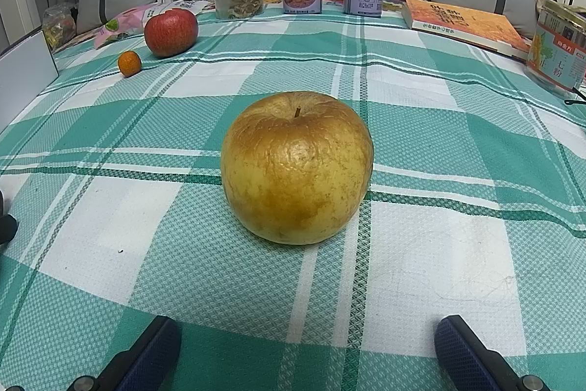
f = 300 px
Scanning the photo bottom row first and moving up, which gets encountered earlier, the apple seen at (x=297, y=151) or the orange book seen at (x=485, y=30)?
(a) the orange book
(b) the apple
b
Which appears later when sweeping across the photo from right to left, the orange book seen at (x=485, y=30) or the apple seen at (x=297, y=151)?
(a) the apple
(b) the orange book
a
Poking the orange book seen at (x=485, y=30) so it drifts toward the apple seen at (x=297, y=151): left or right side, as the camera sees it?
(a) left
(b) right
b
